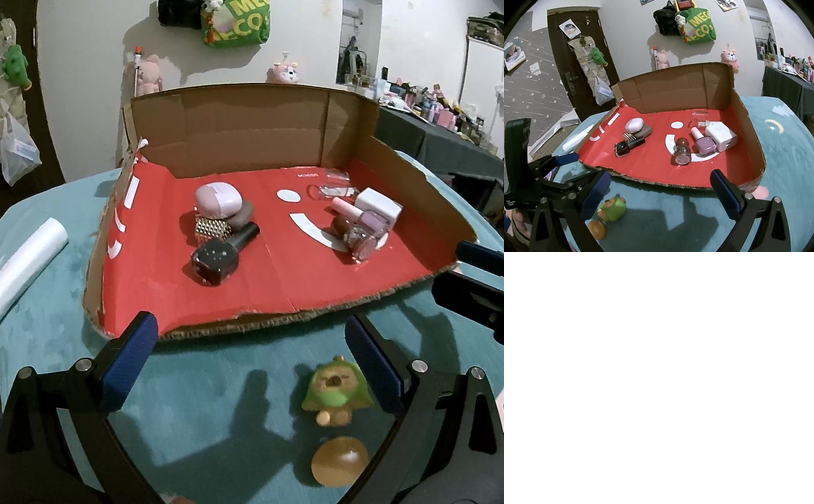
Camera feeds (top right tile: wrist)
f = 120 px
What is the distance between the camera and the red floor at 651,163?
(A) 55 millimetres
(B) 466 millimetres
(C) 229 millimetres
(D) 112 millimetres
(C)
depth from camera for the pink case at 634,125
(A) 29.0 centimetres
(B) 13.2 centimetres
(A)
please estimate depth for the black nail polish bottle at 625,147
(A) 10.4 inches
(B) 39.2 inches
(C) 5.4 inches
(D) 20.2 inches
(A)
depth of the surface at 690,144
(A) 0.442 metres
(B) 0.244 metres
(B)
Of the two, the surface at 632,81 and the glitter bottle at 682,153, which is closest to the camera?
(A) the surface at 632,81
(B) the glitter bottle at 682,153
(B)
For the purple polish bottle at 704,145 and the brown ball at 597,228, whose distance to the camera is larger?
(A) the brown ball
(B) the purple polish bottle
(B)
